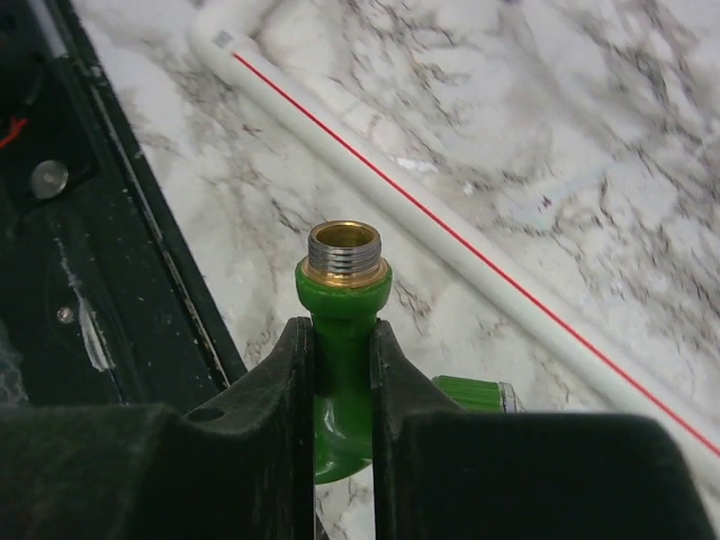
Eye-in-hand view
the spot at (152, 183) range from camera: 12.3 inches
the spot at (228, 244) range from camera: 11.5 inches
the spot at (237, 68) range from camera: 11.0 inches
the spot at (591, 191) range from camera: 10.1 inches
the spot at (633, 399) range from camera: 8.4 inches
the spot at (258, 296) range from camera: 11.1 inches
